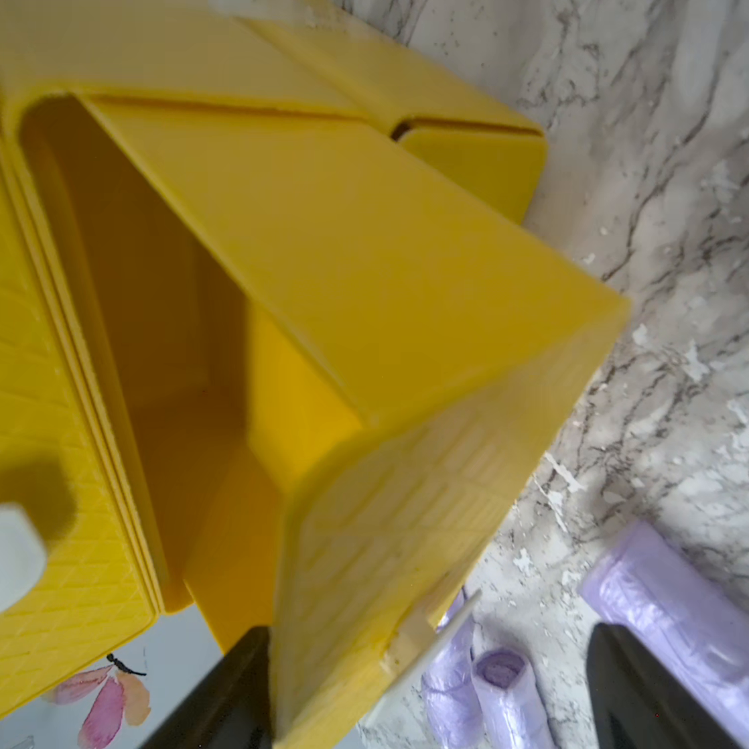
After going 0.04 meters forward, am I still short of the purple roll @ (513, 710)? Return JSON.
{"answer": true}
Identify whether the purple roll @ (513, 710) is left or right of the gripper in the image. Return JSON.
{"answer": "right"}
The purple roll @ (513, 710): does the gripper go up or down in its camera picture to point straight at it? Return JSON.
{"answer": "down"}
